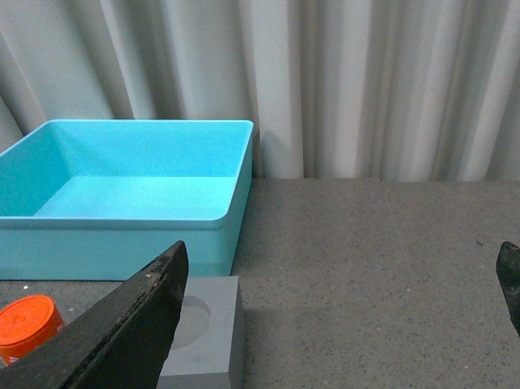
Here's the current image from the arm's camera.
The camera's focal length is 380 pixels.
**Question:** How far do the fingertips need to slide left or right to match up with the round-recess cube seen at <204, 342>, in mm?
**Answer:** Close to 83 millimeters left.

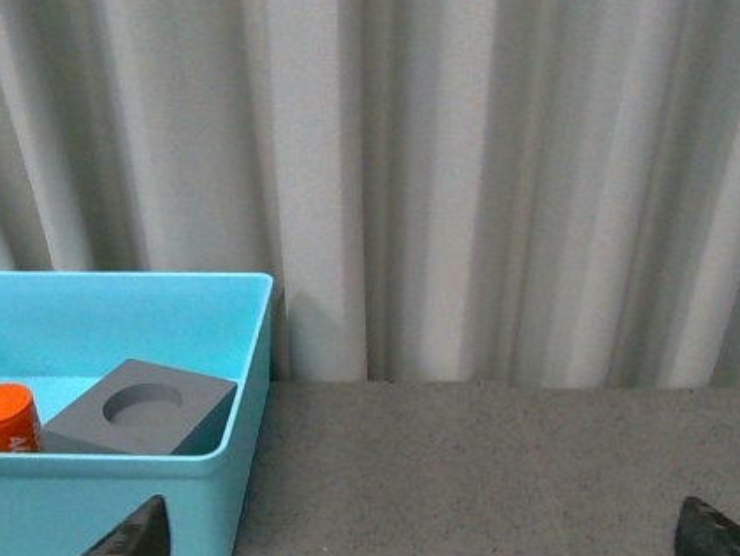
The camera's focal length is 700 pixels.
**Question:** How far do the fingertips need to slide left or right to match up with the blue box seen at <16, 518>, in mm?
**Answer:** Close to 200 millimeters left.

